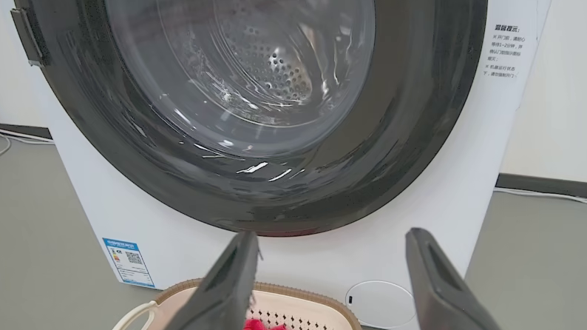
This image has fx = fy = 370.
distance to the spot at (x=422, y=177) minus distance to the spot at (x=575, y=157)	-375 mm
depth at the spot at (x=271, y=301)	519 mm
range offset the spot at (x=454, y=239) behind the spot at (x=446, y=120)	112 mm
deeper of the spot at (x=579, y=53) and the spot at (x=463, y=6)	the spot at (x=579, y=53)
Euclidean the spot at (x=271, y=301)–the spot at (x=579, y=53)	746 mm
